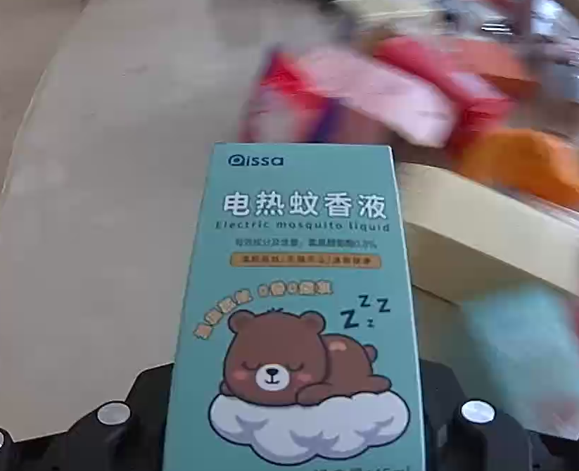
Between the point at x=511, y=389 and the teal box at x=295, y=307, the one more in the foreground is the teal box at x=295, y=307.
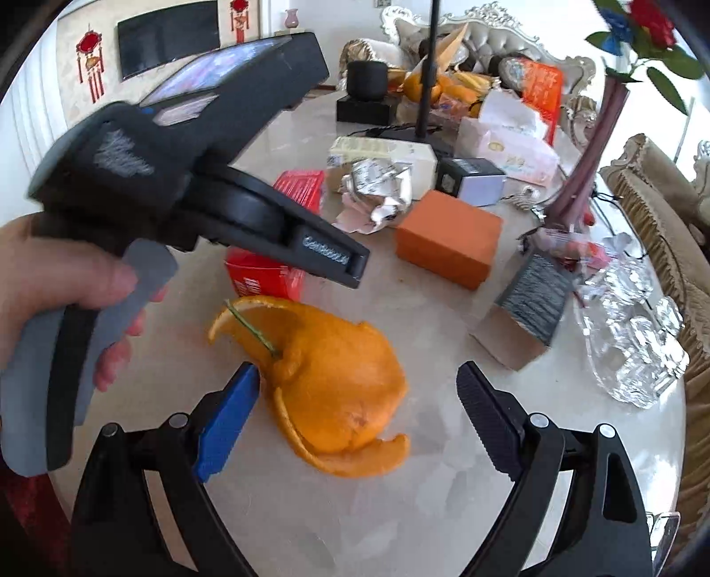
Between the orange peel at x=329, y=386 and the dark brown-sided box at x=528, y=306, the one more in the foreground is the orange peel.
